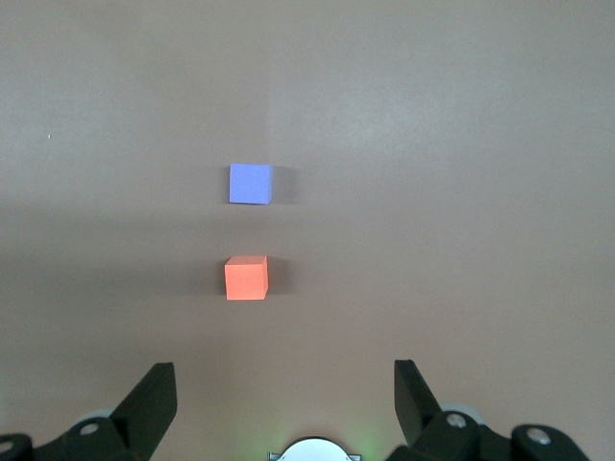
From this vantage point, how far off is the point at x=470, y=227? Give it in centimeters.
Depth: 65.1 cm.
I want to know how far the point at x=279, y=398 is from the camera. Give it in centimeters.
The depth is 71.9 cm.
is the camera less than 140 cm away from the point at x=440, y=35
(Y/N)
Y
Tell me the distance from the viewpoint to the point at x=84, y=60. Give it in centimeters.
Estimated at 60.3 cm.
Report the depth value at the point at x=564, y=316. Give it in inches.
That's 26.8 in.
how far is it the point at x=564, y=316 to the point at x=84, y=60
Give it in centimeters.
Close to 95.1 cm.
